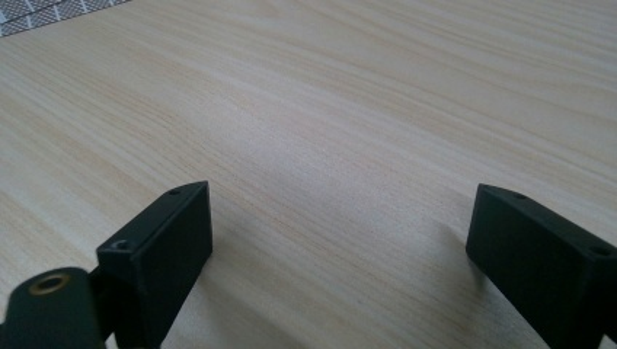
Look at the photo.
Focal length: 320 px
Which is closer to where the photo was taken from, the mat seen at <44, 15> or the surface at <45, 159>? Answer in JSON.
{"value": "surface at <45, 159>"}
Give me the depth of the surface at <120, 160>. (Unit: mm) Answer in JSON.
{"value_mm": 118}
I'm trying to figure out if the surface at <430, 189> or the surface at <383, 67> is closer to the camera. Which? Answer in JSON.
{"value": "surface at <430, 189>"}
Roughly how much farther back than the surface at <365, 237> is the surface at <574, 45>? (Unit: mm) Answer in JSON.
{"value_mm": 42}
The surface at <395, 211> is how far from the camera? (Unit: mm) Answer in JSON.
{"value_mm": 109}
